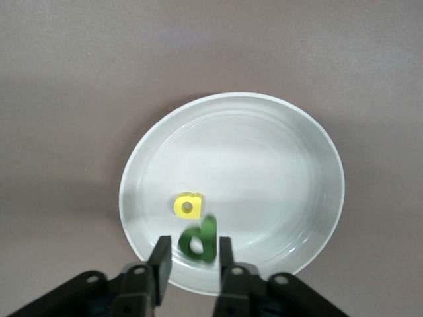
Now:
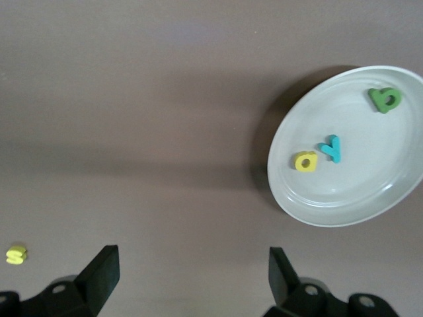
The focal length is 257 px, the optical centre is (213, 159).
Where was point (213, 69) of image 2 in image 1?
[43, 97]
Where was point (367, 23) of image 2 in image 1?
[229, 43]
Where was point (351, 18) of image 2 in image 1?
[208, 37]
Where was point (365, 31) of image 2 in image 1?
[229, 53]
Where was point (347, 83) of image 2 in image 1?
[217, 115]
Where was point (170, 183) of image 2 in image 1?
[13, 239]
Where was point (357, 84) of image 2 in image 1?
[231, 116]
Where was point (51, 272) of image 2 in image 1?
out of view
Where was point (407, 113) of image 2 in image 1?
[303, 152]
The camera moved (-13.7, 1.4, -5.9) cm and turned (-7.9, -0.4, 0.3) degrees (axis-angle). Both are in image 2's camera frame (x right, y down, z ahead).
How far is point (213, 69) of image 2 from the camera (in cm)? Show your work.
In image 1: (43, 97)
Lens distortion: small
With the camera's turn undone = (43, 97) rotated by (7.9, 0.4, -0.3) degrees = (38, 59)
Parallax in x = 38 - 213 = -175 px
Pixels from centre = 38 - 213 = -175 px
Depth = (focal length × move right - pixels from centre × move ahead) / parallax = (257 × (-13.7) - (-175) × (-5.9)) / (-175) = (-3520.9 - 1032.5) / (-175) = -4553.4 / (-175) = 26.0 cm
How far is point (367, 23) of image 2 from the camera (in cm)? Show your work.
In image 1: (229, 43)
Lens distortion: small
With the camera's turn undone = (229, 43) rotated by (7.9, 0.4, -0.3) degrees = (231, -3)
Parallax in x = 231 - 367 = -136 px
Pixels from centre = 231 - 213 = 18 px
Depth = (focal length × move right - pixels from centre × move ahead) / parallax = (257 × (-13.7) - 18 × (-5.9)) / (-136) = (-3520.9 - (-106.2)) / (-136) = -3414.7 / (-136) = 25.1 cm
